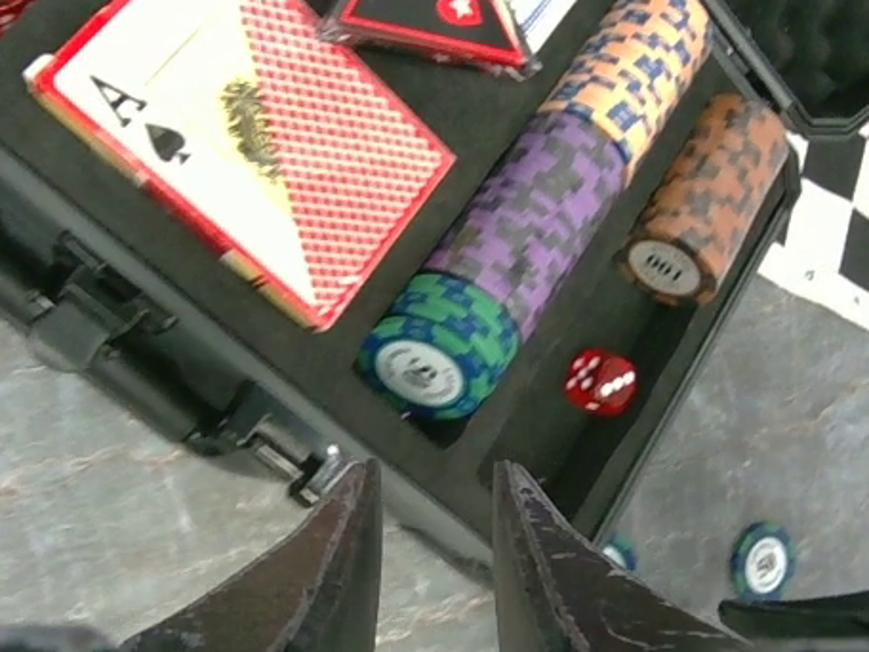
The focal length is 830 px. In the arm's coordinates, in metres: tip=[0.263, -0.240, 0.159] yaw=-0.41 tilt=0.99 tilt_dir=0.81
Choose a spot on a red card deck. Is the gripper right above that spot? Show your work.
Red card deck: at (244, 122)
Where the gripper would land: (294, 456)
Gap right in the image ≈ -0.016 m
Gap up in the image ≈ 0.086 m
Image right, in the arm's axes = (cos(yaw), sin(yaw)) = (cos(-0.41), sin(-0.41)) = (0.917, -0.399)
Image up, in the arm's axes = (-sin(yaw), cos(yaw)) = (0.399, 0.917)
Move = gap right · image right + gap up · image up = -0.016 · (0.917, -0.399) + 0.086 · (0.399, 0.917) = (0.020, 0.085) m
New position = tip + move = (0.263, -0.240) + (0.020, 0.085) = (0.283, -0.155) m
Length of the move = √(0.020² + 0.085²) = 0.087 m
Lined up (within 0.02 m)? 0.087 ≥ 0.02, so no
